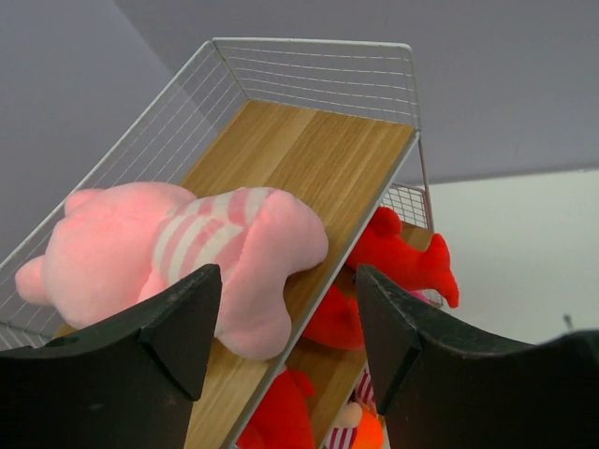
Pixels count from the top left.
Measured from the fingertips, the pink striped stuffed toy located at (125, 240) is 12.1 cm away.
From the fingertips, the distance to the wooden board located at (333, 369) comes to 25.9 cm.
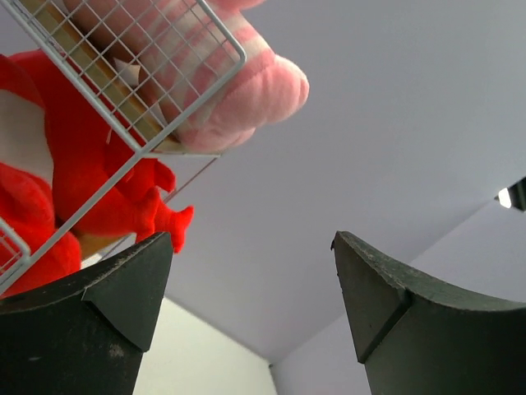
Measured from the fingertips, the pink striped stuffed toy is 8.3 cm away.
